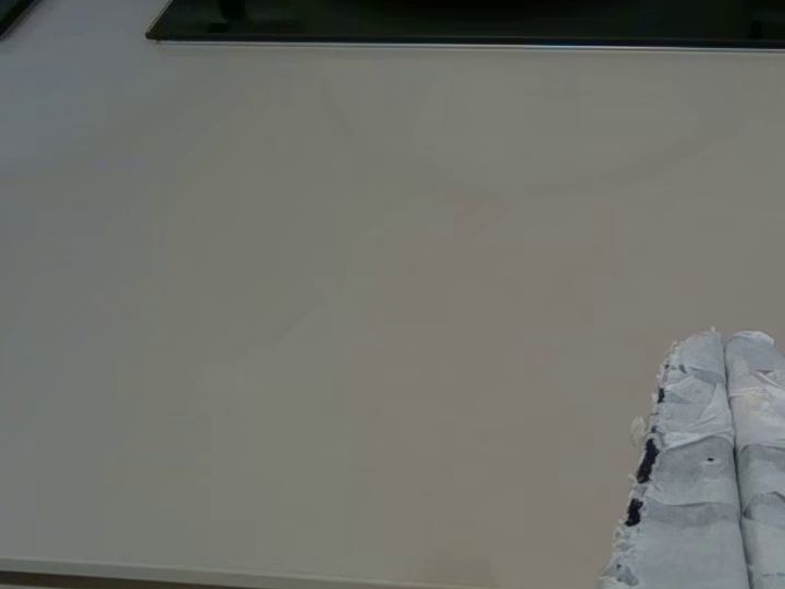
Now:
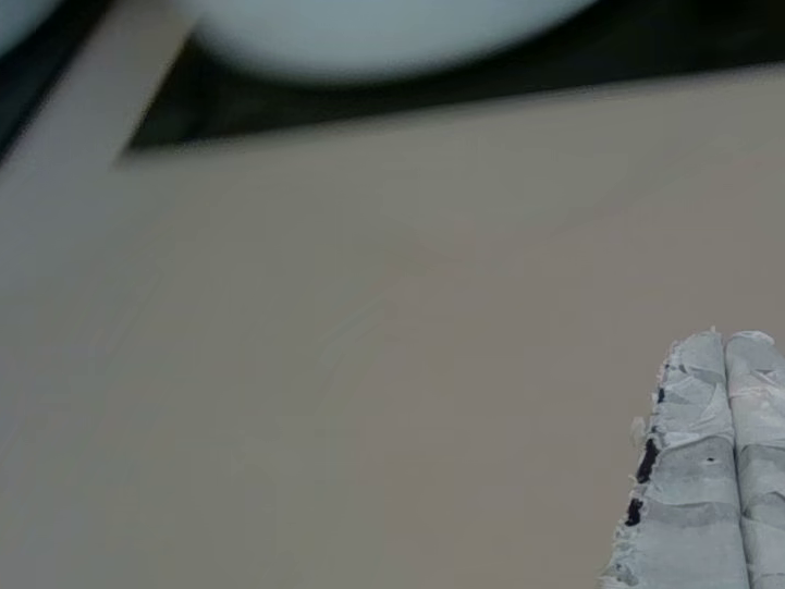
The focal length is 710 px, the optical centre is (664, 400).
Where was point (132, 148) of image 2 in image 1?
[149, 37]
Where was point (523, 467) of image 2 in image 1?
[515, 414]
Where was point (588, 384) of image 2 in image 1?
[593, 340]
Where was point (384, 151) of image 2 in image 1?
[412, 78]
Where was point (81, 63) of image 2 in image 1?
out of view
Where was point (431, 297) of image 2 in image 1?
[442, 231]
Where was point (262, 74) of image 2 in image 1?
out of view
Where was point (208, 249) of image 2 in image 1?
[216, 151]
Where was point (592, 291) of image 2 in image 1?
[609, 247]
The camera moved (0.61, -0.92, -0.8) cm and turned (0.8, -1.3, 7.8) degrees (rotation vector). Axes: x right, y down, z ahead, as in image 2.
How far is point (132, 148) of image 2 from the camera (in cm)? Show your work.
Same point in image 1: (149, 37)
Lens distortion: too large to triangulate
Depth ≈ 39.5 cm
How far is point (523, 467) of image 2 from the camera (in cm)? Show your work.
Same point in image 1: (515, 414)
Lens distortion: small
Without the rotation = (515, 414) rotated by (-0.8, 1.3, -7.8) degrees = (536, 443)
Shift in y = 443 - 467 = -24 px
Pixels from centre = 443 - 400 = 43 px
Depth = (focal length * move down - pixels from centre * move ahead) / shift = (710 * (-0.92) - 43 * (-0.8)) / (-24) = (-653.2 - (-34.4)) / (-24) = -618.8 / (-24) = 25.8 cm
